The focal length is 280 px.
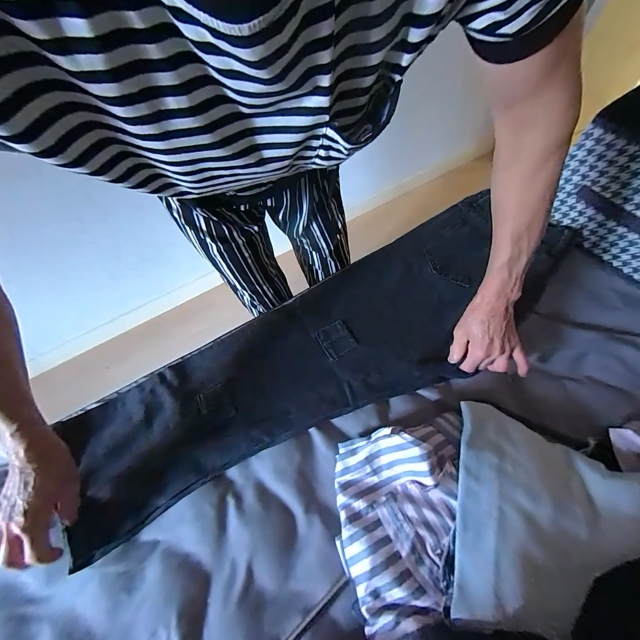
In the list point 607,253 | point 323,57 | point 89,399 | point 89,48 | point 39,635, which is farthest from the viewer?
point 89,399

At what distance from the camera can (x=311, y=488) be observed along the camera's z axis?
15.83 inches

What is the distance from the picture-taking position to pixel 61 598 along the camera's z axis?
0.366 m

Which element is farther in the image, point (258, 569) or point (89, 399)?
point (89, 399)

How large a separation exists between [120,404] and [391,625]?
483 mm

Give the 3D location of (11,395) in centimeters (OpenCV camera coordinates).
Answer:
(-32.8, 8.1, 29.8)

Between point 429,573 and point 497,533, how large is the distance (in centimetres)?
9.1

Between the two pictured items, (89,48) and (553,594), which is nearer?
(89,48)

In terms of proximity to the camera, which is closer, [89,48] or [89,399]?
[89,48]

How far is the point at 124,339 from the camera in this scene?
3.803 ft

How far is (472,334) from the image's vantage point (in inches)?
16.59

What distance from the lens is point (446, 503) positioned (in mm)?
349

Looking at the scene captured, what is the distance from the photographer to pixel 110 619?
358 millimetres

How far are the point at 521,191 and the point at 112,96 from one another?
384 millimetres

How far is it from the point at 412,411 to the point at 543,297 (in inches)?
13.51

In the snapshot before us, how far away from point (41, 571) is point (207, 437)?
0.866 ft

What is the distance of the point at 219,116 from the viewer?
207mm

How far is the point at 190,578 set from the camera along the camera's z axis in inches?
14.45

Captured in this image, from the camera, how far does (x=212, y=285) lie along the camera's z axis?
4.175 feet

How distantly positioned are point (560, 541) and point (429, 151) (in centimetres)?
161.2

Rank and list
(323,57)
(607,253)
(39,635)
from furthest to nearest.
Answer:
(607,253), (39,635), (323,57)

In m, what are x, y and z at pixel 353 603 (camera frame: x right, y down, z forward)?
(0.041, 0.343, 0.339)

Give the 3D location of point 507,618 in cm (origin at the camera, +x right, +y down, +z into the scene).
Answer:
(17.7, 28.2, 26.5)
